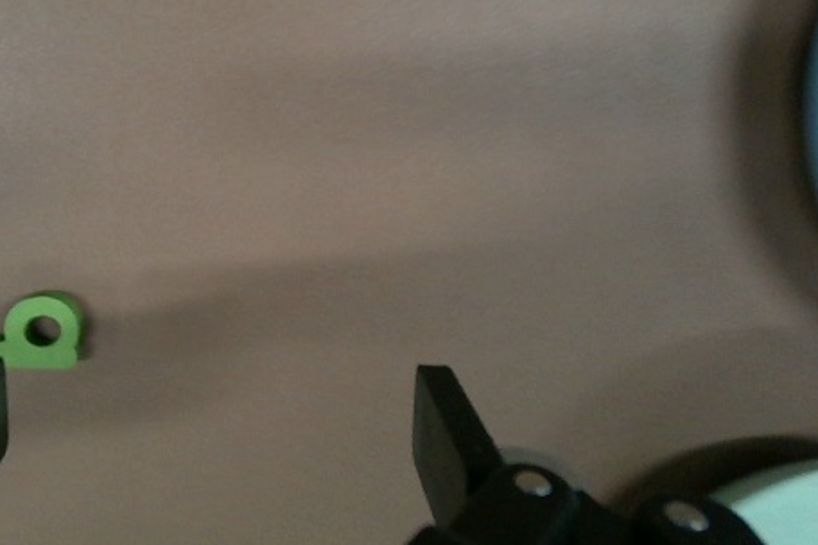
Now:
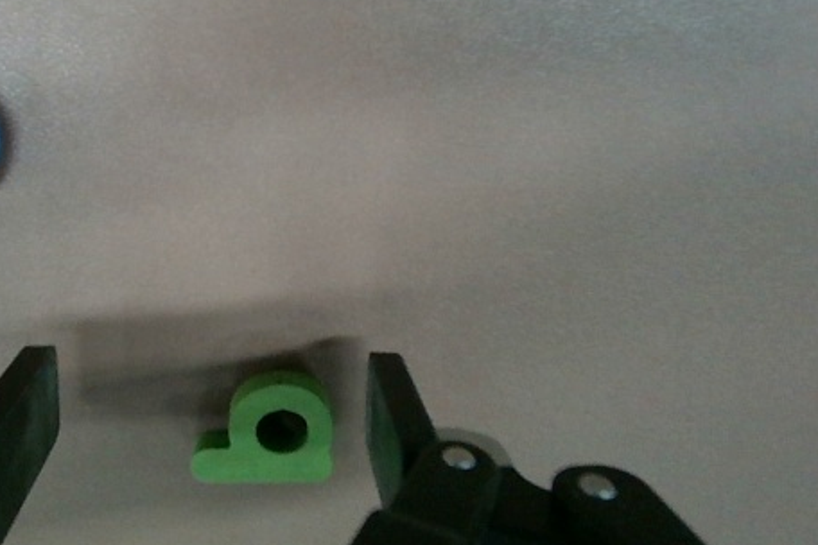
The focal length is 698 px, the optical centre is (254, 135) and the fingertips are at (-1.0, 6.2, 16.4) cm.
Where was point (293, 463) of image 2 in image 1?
[47, 354]
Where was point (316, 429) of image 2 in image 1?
[67, 330]
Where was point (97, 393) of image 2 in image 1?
out of view
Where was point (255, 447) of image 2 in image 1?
[22, 341]
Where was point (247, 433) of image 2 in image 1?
[17, 331]
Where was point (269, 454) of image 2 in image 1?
[31, 347]
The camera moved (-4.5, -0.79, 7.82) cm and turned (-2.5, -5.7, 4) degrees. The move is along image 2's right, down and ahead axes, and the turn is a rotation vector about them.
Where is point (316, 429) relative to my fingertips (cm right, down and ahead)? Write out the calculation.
In image 1: (67, 330)
Lens distortion: small
Without the rotation = (67, 330) rotated by (2.5, 5.7, -4) degrees = (154, 304)
Shift in x = 154 - 316 = -162 px
Pixels from centre = 154 - 254 = -100 px
Depth = (focal length * move right - pixels from centre * move ahead) / shift = (698 * (-4.5) - (-100) * 7.82) / (-162) = (-3141 - (-782)) / (-162) = -2359 / (-162) = 14.6 cm
Right of the camera = (x - centre x) * depth / focal length = (316 - 254) * 14.6 / 698 = 1.3 cm
Down from the camera = (y - centre y) * depth / focal length = (429 - 135) * 14.6 / 698 = 6.1 cm
Offset = (right, down, depth) - fingertips = (1.3, 6.1, 14.6) - (-1.0, 6.2, 16.4) = (2.3, -0.1, -1.8) cm
Between the fingers? maybe
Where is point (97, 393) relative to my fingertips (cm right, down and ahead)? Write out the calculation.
In image 1: out of view, so can't triangulate
Depth: about 16.4 cm
Right of the camera = (x - centre x) * depth / focal length = (97 - 254) * 16.4 / 698 = -3.7 cm
Down from the camera = (y - centre y) * depth / focal length = (393 - 135) * 16.4 / 698 = 6.1 cm
Offset = (right, down, depth) - fingertips = (-3.7, 6.1, 16.4) - (-1.0, 6.2, 16.4) = (-2.7, -0.1, 0.0) cm
Between the fingers? maybe
